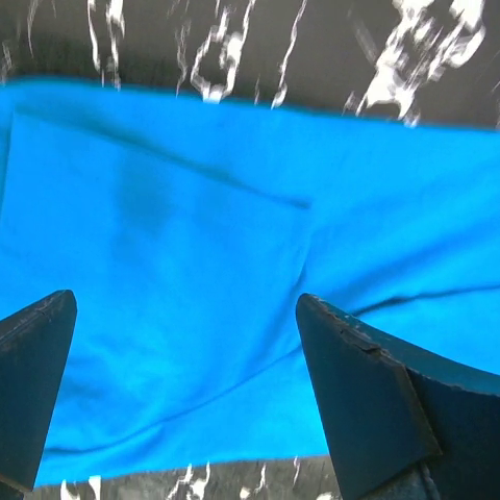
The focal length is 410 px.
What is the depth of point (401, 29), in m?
0.23
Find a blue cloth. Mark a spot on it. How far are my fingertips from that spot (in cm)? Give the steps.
Where the fingertips would meet: pixel (185, 306), depth ≈ 14.9 cm
Blue cloth: pixel (188, 216), depth ≈ 22.0 cm
Ahead = object depth − fingertip depth = 22.0 − 14.9 = 7.1 cm
Right of the fingertips ≈ 0.0 cm
Down from the fingertips ≈ -4.0 cm
Distance = √(ahead² + right² + down²) = √(7.1² + 0.0² + (-4.0)²) = 8.1 cm
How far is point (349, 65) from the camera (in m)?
0.23
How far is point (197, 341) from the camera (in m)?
0.23
